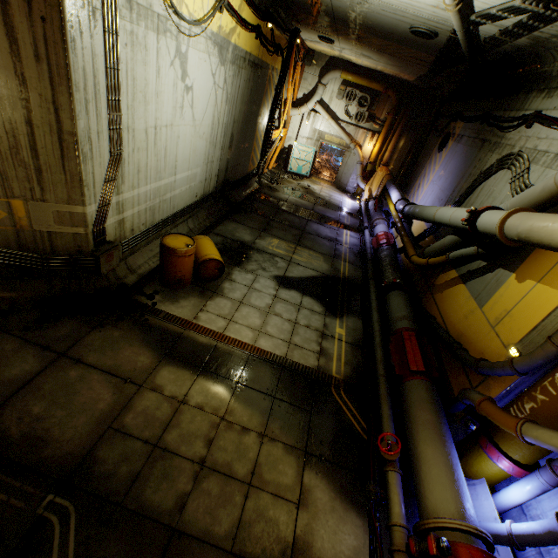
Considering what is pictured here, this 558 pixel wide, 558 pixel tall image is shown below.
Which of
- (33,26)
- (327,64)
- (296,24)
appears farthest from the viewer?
(327,64)

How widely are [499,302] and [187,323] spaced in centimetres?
665

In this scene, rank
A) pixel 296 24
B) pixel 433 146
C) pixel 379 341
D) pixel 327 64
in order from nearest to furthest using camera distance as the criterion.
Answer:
pixel 379 341 < pixel 296 24 < pixel 433 146 < pixel 327 64

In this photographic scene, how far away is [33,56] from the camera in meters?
3.72

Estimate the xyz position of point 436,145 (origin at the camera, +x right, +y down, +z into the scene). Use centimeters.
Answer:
(751, -639, 1332)

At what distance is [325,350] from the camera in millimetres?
6711

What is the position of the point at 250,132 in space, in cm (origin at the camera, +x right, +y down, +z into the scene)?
(-124, -642, 1219)

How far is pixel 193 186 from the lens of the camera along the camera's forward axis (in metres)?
8.77

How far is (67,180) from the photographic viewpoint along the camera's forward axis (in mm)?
4699

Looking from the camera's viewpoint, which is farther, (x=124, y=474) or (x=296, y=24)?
(x=296, y=24)

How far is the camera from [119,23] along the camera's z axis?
14.4 feet

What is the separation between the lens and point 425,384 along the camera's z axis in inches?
220

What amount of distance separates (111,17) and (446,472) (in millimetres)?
8525

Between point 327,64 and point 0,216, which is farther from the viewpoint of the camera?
point 327,64

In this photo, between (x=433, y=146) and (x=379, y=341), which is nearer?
(x=379, y=341)

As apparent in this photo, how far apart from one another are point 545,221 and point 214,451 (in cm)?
582

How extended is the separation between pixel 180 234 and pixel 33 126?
10.6ft

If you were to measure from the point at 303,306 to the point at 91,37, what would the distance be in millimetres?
6676

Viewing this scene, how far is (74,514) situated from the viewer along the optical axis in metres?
3.33

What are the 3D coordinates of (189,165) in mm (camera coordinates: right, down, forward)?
(-2593, -3301, 8094)

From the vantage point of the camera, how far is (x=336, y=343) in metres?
7.02

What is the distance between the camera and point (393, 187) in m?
13.7

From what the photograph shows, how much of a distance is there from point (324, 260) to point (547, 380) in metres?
7.21
